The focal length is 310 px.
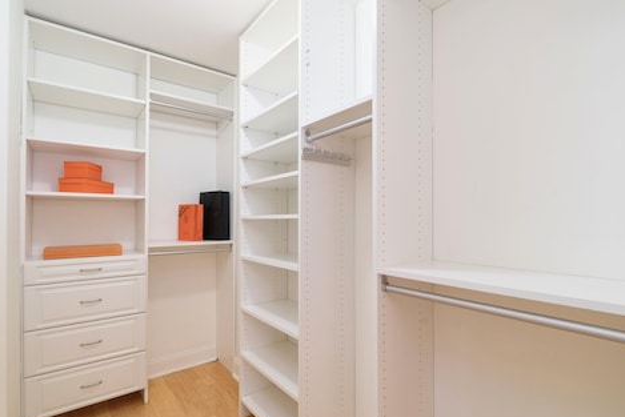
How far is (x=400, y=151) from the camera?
3.80 ft

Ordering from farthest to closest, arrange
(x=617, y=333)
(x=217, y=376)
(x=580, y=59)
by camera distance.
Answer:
1. (x=217, y=376)
2. (x=580, y=59)
3. (x=617, y=333)

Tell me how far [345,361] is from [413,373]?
490 mm

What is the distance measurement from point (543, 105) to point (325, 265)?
1050 mm

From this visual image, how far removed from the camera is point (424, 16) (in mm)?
1283

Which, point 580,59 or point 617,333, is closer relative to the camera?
point 617,333

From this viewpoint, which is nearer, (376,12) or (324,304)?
(376,12)

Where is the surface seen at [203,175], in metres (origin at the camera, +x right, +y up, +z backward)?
(-0.96, 0.28, -2.69)

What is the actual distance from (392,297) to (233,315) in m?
1.68

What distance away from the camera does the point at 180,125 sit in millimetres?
2580

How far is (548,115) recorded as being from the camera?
1015mm

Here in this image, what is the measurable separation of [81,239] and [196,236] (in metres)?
0.77

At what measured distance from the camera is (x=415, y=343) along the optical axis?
1.21m

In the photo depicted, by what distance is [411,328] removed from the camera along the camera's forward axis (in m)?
1.19

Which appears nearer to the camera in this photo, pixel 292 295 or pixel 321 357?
pixel 321 357

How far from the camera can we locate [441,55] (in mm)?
1284

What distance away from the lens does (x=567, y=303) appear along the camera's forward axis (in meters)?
0.68

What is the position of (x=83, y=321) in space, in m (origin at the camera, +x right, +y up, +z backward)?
(-1.41, -0.70, -1.82)

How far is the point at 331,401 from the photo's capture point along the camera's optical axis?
1537 mm

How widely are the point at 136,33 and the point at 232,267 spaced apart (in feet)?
5.74

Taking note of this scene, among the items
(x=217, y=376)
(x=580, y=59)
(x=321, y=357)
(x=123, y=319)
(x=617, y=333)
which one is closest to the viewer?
(x=617, y=333)

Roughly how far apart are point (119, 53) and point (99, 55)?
0.49 feet

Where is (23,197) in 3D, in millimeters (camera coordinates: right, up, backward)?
(-1639, 57, -1694)
